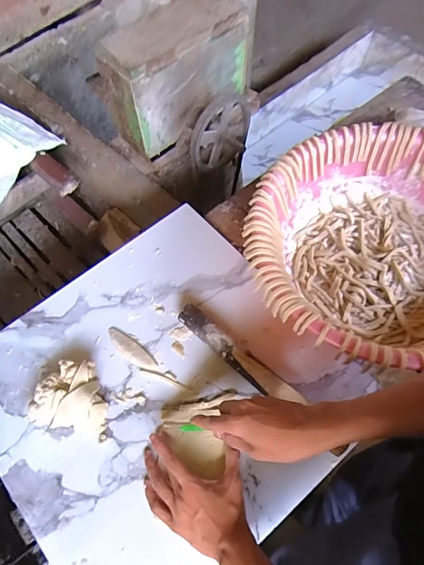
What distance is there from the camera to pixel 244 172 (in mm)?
1953

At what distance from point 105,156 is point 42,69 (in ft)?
2.10

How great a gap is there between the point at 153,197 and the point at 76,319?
50.2 cm

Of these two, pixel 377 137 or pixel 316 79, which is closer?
pixel 377 137

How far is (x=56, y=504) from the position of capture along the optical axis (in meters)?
0.51

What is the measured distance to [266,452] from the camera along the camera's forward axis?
42.6 centimetres

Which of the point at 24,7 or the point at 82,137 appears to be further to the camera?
the point at 24,7

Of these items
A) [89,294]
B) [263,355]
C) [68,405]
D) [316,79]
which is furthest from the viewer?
[316,79]

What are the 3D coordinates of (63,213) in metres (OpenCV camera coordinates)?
(-0.440, -0.200, 1.196)

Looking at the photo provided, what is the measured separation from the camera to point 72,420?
546 mm

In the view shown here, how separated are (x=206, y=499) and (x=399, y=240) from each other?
0.52 meters

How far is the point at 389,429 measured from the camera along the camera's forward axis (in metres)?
0.37

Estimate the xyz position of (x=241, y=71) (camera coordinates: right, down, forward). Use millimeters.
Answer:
(78, -551, 1081)

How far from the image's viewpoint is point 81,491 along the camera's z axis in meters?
0.52

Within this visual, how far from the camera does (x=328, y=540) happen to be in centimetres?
62.5

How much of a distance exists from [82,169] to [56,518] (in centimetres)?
101.2

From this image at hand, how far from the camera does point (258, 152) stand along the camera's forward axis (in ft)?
6.43

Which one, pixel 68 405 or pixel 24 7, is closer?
pixel 68 405

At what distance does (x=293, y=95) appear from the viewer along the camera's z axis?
1.98 metres

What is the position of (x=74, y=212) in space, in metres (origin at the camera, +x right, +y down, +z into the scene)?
(-0.399, -0.200, 1.176)

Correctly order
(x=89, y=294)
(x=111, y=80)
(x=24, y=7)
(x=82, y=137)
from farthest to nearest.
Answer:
(x=24, y=7)
(x=82, y=137)
(x=111, y=80)
(x=89, y=294)

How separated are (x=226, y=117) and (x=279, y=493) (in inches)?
34.77

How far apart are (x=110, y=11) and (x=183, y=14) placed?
79.7 centimetres
